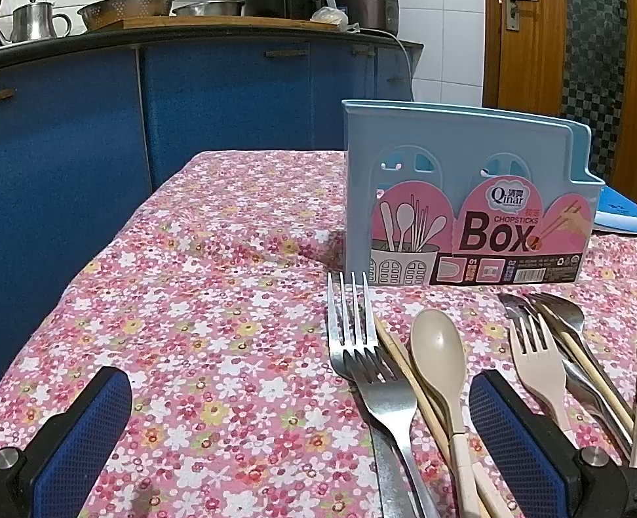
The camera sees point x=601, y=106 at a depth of 1108 millimetres.
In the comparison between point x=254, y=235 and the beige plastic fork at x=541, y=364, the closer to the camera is the beige plastic fork at x=541, y=364.
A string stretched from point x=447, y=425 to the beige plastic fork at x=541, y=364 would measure 69 millimetres.
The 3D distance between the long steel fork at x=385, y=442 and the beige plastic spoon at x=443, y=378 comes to 41 millimetres.
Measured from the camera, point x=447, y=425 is 151 millimetres away.
